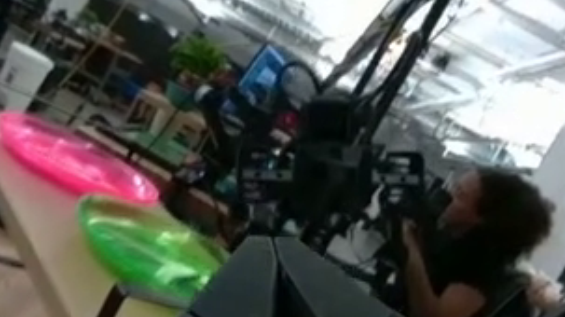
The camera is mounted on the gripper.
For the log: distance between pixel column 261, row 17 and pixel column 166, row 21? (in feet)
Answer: 2.8
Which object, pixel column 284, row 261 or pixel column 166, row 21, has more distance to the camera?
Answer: pixel column 166, row 21
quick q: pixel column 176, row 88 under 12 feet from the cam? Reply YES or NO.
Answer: YES
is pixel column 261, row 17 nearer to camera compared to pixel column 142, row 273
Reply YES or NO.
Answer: NO
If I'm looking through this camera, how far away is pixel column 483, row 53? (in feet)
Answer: 17.5
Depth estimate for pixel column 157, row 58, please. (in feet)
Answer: 17.6
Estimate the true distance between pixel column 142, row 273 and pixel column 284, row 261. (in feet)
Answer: 0.9
